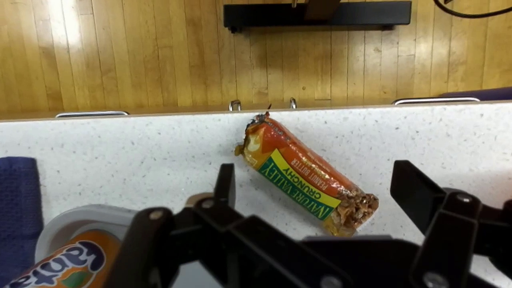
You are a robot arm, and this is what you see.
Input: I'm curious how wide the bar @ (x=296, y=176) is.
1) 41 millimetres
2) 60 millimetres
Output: 1
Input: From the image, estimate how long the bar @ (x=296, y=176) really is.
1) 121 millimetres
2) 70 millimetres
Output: 1
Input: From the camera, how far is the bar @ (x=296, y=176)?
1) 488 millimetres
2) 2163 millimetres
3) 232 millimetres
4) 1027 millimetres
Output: 3
